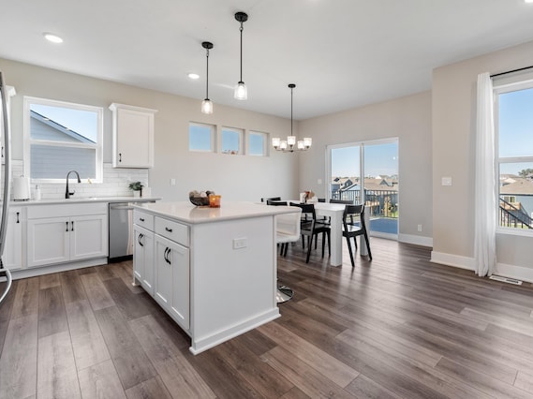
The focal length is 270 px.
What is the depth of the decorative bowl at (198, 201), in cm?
264.8
